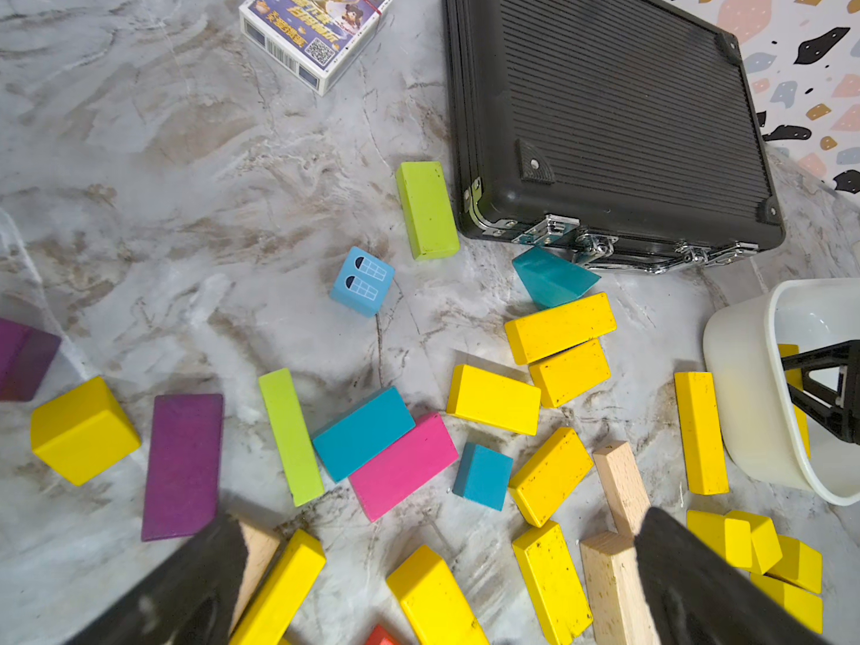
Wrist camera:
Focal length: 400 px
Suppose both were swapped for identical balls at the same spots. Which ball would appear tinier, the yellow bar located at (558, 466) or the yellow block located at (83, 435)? the yellow bar
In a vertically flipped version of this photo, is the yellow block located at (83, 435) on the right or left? left
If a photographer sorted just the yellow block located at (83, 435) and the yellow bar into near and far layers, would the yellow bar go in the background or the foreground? the background
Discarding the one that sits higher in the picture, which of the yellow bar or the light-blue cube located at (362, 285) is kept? the yellow bar
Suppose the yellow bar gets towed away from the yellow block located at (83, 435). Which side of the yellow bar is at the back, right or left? left
